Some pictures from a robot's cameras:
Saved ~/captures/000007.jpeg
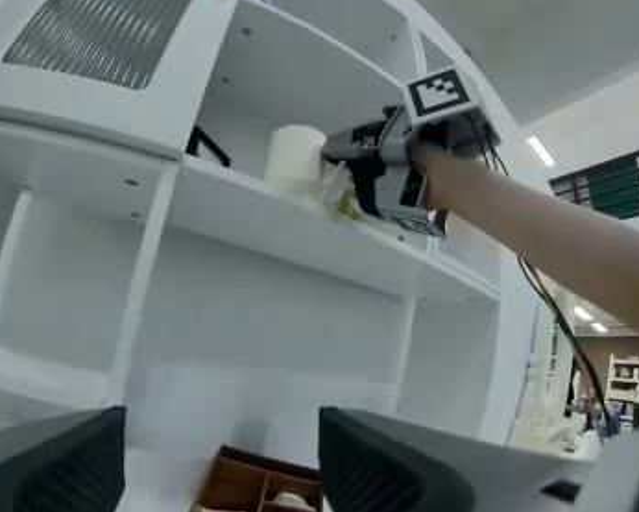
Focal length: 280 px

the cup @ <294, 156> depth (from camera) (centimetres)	36.7
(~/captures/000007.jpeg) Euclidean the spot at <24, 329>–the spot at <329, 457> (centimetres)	54.8
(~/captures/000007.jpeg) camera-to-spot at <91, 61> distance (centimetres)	19.8
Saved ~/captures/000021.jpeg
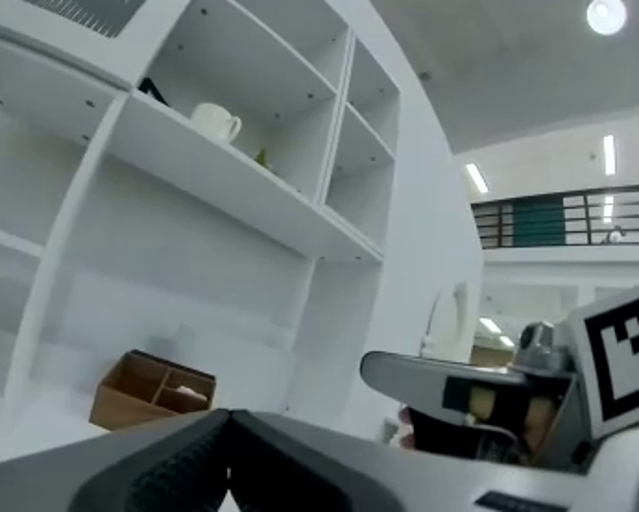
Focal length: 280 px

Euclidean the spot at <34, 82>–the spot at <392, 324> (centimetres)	135.7
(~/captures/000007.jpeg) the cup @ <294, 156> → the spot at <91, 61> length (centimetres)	26.9
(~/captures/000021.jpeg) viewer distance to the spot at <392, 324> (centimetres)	124.1
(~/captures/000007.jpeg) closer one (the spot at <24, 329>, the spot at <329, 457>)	spot at <329, 457>
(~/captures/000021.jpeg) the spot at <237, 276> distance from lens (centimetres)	72.8
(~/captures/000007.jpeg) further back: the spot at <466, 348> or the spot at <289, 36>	spot at <466, 348>
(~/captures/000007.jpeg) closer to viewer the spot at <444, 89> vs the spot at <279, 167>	spot at <444, 89>
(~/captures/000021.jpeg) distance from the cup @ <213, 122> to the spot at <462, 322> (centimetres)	201.4
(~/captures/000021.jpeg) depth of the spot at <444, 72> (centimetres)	468.8
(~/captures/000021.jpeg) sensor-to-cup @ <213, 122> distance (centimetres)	44.8
